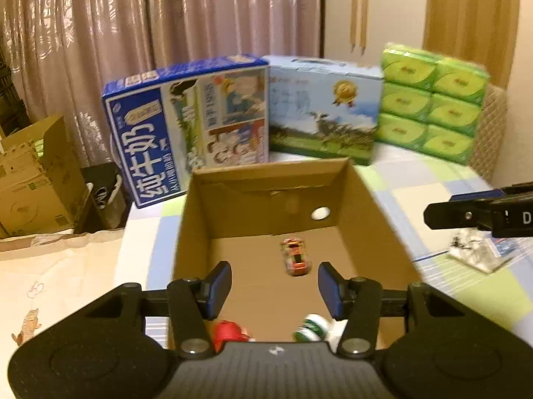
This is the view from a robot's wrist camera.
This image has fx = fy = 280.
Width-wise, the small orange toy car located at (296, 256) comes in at 3.2cm.
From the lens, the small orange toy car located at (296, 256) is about 36.9cm away.
